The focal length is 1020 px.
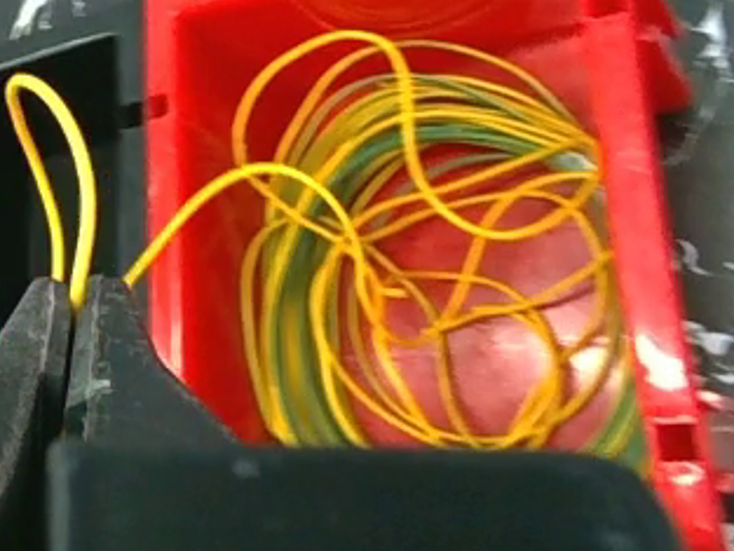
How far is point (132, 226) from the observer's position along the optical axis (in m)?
0.264

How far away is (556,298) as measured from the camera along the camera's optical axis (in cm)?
29.3

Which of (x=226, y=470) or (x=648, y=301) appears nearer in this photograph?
(x=226, y=470)

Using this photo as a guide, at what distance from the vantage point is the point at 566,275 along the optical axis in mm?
292

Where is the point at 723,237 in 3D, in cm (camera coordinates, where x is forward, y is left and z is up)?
(28.3, -8.7, 1.0)

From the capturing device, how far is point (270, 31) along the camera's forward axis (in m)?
0.272

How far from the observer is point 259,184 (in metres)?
0.288

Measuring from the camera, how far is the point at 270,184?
0.958ft

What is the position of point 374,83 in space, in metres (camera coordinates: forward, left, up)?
(0.301, -0.001, 0.056)

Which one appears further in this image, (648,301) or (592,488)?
(648,301)

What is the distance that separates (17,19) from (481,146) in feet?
0.695

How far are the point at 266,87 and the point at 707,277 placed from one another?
0.123 m

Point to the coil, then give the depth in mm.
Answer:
(439, 252), 307 mm

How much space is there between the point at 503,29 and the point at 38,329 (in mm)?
201

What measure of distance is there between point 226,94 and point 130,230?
0.048 metres

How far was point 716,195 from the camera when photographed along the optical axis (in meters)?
0.284

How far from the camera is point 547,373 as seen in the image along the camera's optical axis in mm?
290

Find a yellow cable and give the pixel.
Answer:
[85, 174]

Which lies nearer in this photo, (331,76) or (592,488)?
(592,488)
